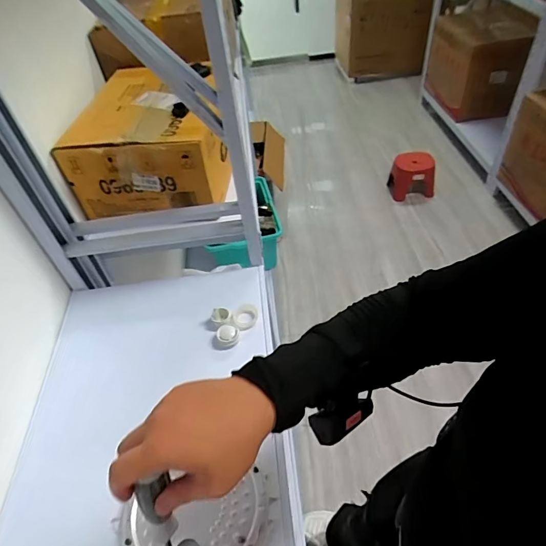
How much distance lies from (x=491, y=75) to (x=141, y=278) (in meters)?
2.20

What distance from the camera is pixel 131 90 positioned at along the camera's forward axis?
42.99 inches

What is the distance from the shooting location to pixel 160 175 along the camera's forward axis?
89.3 cm

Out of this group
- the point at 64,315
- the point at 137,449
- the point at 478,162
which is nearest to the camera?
the point at 137,449

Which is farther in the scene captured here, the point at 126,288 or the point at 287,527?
the point at 126,288

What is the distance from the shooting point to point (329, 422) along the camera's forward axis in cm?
40.6

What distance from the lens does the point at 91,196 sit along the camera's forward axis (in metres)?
0.96

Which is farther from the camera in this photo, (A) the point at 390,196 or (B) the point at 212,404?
(A) the point at 390,196

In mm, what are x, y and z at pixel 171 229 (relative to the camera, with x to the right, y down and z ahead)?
(-208, -89, 836)

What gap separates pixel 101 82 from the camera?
4.397 feet

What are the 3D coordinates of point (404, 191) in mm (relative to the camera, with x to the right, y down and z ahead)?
(795, -492, 2464)

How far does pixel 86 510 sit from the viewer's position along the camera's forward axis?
0.63 meters

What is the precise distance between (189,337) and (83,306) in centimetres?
22.7

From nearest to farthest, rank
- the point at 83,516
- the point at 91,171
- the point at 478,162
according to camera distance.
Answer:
the point at 83,516
the point at 91,171
the point at 478,162

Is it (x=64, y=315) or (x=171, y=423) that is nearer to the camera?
(x=171, y=423)

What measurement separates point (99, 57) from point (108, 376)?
99.9 centimetres

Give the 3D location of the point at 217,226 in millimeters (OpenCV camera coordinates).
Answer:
(-112, -94, 823)

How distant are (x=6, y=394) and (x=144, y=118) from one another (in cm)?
69.7

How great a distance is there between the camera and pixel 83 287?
0.87m

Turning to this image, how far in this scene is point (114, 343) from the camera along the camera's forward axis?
32.58 inches

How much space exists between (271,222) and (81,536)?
4.878 ft

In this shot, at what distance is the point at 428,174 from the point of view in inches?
93.22

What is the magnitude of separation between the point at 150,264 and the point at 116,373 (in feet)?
2.96
